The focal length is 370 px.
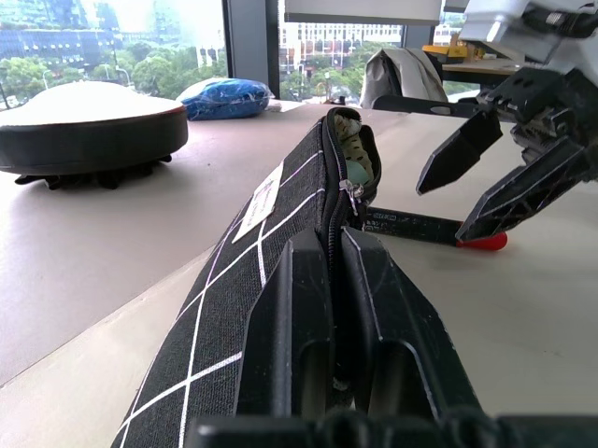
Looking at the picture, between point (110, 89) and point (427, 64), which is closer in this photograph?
point (110, 89)

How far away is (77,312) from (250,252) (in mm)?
141

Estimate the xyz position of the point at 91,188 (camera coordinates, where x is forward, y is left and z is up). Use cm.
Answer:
(37.4, 21.1, 3.9)

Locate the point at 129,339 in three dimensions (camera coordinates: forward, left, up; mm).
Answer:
(195, 90, -61)

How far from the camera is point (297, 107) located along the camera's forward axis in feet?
2.402

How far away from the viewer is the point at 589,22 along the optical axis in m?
0.180

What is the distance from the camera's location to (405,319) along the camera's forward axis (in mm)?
64

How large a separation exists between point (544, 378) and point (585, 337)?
0.044 meters

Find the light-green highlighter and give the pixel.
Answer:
[358, 170]

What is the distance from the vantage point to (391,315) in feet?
0.210

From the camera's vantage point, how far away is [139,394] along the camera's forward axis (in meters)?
0.123

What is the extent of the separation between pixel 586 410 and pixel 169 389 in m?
0.174

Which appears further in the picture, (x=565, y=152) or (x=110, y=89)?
(x=110, y=89)

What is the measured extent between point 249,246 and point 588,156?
0.594 ft

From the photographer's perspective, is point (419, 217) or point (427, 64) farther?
point (427, 64)

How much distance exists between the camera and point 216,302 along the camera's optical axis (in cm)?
12.7

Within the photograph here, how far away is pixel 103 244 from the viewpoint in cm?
27.7

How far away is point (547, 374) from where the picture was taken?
17.3cm
